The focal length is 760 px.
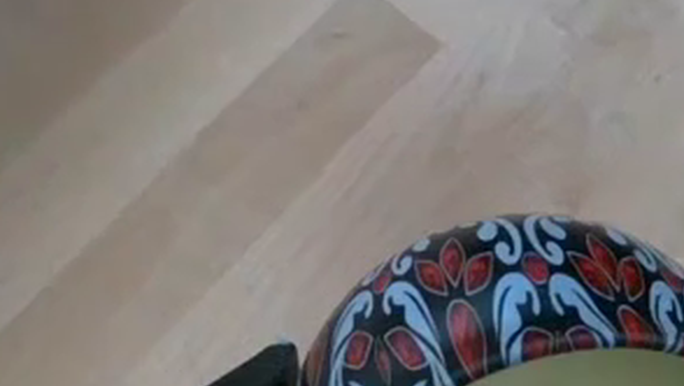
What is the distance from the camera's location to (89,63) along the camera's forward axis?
0.331 m

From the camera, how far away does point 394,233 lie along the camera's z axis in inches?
12.15

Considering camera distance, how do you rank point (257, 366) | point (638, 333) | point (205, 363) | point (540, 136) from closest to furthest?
point (638, 333) < point (257, 366) < point (205, 363) < point (540, 136)

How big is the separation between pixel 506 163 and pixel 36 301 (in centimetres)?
19.3

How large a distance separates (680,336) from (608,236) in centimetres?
1.5

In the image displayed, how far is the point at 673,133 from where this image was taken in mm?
321

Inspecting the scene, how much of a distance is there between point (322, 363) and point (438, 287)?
18mm

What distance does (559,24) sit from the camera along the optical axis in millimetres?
337

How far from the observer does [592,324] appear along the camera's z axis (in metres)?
0.073

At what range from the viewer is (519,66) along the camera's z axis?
33.1 centimetres

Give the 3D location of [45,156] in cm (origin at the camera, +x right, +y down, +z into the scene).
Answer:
(-11.6, -1.4, 31.9)

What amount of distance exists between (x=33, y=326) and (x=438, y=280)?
0.832ft

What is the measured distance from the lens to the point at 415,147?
320mm

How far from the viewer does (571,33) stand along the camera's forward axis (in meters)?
0.336

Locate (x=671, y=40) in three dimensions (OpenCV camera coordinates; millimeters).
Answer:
(152, -71, 335)

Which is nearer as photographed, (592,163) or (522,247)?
(522,247)

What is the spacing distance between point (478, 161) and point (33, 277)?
0.594 feet

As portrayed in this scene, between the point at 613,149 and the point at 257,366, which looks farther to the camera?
the point at 613,149

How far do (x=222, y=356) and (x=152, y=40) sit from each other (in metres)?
0.137

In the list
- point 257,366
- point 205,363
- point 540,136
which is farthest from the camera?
point 540,136

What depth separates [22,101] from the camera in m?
0.326

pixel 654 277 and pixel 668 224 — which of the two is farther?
pixel 668 224

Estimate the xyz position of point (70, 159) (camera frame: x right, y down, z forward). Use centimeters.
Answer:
(-10.6, -1.3, 31.9)
